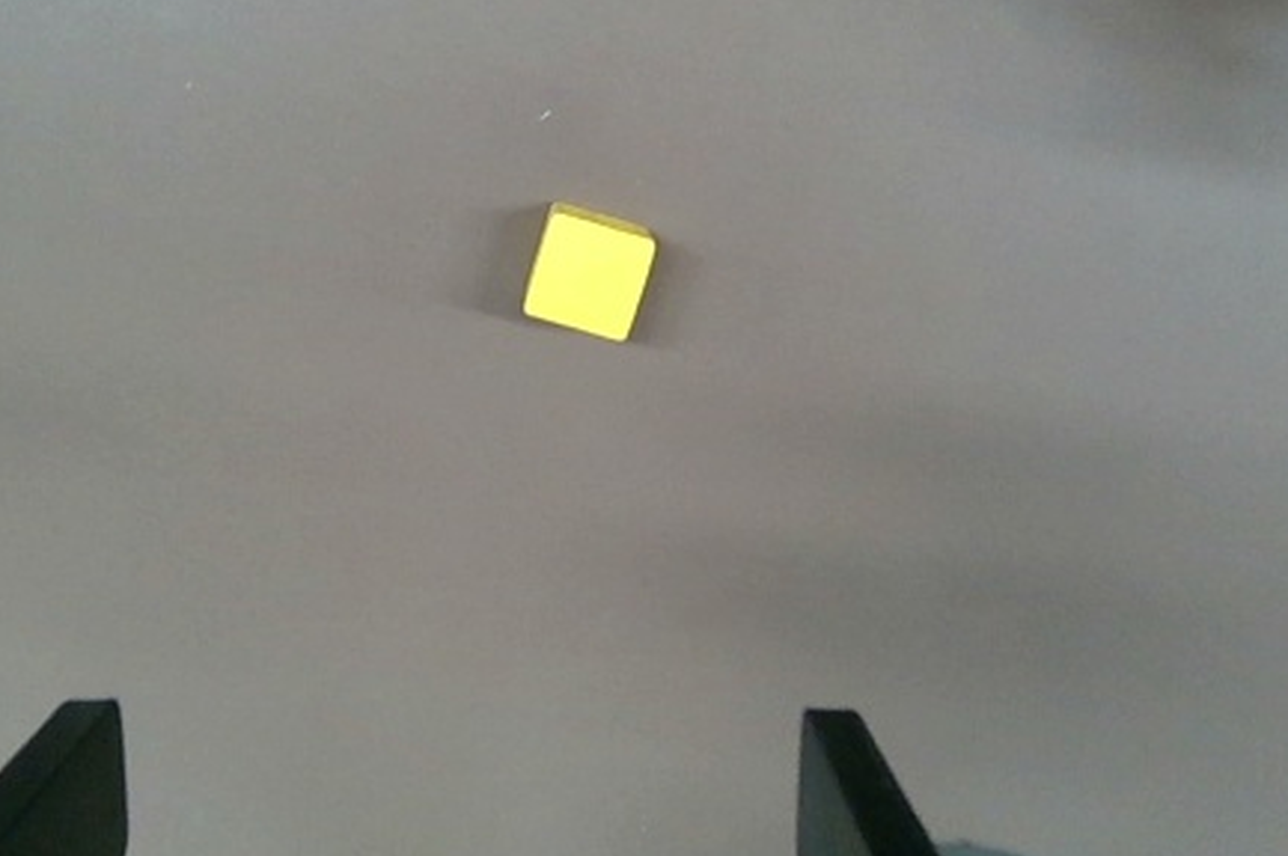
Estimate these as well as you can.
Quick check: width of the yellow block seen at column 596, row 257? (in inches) 2.0 inches
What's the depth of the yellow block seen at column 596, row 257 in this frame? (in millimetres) 526 millimetres
